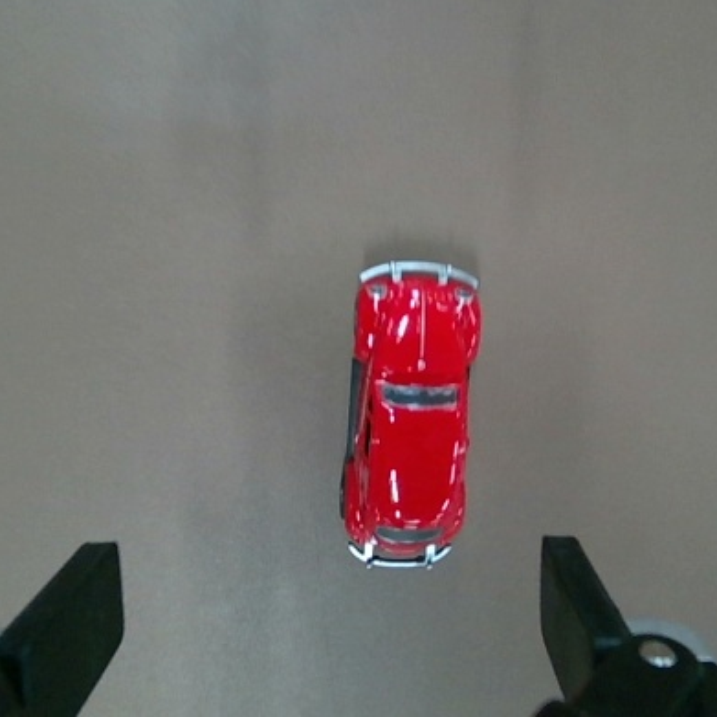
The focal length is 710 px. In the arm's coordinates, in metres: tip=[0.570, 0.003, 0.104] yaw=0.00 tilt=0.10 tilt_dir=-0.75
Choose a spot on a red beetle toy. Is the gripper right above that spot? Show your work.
Red beetle toy: at (411, 415)
Spot straight below the gripper: (332, 408)
Gap right in the picture ≈ 0.026 m
Gap up in the picture ≈ 0.009 m
Picture right, in the arm's axes = (cos(yaw), sin(yaw)) = (cos(0.00), sin(0.00)) = (1.000, 0.000)
Picture up, in the arm's axes = (-sin(yaw), cos(yaw)) = (0.000, 1.000)
Move = gap right · picture right + gap up · picture up = 0.026 · (1.000, 0.000) + 0.009 · (0.000, 1.000) = (0.026, 0.009) m
Target = tip + move = (0.570, 0.003) + (0.026, 0.009) = (0.596, 0.012) m
Distance to move = √(0.026² + 0.009²) = 0.028 m
Lined up (within 0.02 m)? 0.028 ≥ 0.02, so no
